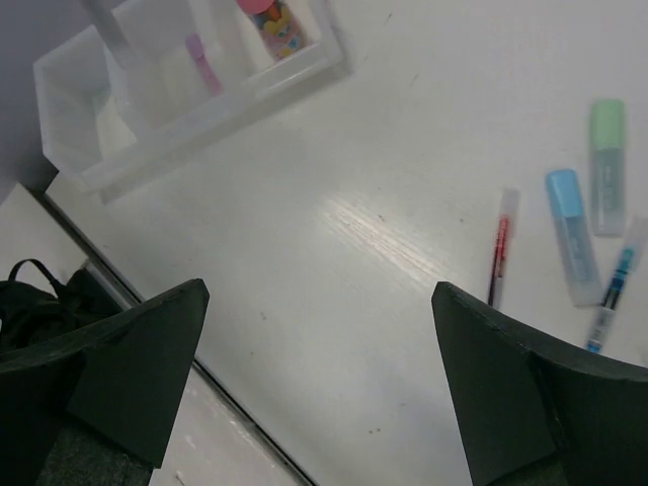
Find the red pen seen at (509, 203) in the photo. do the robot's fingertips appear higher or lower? In the photo, the robot's fingertips appear lower than the red pen seen at (509, 203).
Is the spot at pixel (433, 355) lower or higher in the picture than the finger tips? In the picture, the spot at pixel (433, 355) appears lower than the finger tips.
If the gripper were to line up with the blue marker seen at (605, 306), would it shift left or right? From what I can see, right.
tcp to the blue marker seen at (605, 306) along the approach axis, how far Roughly 3.4 inches.
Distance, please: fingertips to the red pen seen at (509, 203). Something like 11.0 inches.
